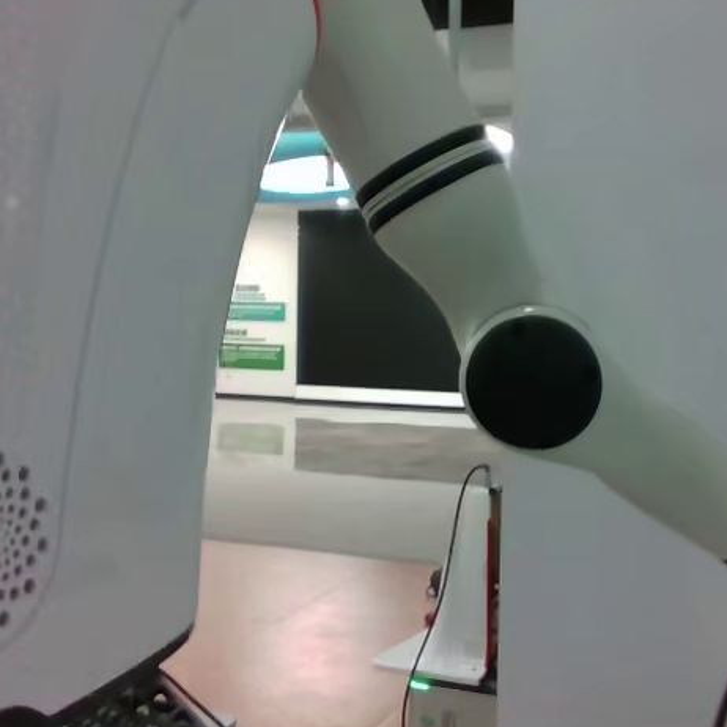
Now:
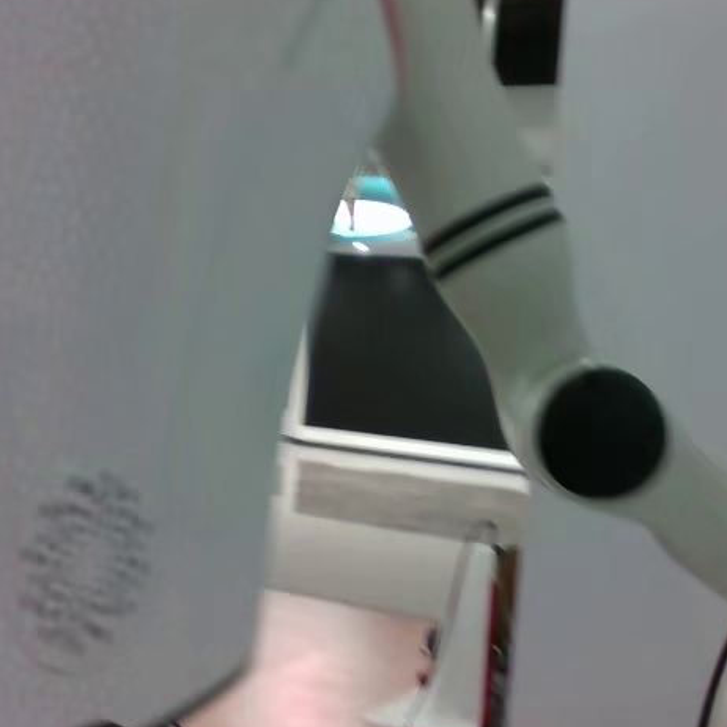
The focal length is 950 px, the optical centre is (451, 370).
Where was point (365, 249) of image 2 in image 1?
[346, 204]
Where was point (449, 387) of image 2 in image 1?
[441, 334]
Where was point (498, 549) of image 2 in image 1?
[492, 491]
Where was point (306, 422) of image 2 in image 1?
[301, 381]
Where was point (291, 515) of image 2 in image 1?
[292, 473]
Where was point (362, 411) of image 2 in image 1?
[356, 363]
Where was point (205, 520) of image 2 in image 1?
[114, 494]
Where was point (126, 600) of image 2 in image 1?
[28, 581]
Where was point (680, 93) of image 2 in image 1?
[635, 19]
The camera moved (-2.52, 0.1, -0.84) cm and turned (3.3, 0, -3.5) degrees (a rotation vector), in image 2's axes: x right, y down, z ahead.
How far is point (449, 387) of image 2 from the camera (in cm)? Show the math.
In image 1: (441, 334)
Lens distortion: small
With the camera's turn undone = (441, 334) rotated by (-3.3, 0, 3.5) degrees = (442, 388)
Shift in x = 442 − 449 = -7 px, too small to triangulate
Depth by eye ≈ 315.2 cm
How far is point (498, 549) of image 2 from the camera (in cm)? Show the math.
In image 1: (492, 491)
Lens distortion: small
With the camera's turn undone = (492, 491) rotated by (-3.3, 0, 3.5) degrees = (483, 549)
Shift in x = 483 − 498 = -15 px
Pixels from centre = 483 − 451 = 32 px
Depth = (focal length × move right − pixels from centre × move ahead) / shift = (950 × (-2.52) − 32 × (-0.84)) / (-15) = (-2394 − (-26.88)) / (-15) = -2367.12 / (-15) = 157.8 cm
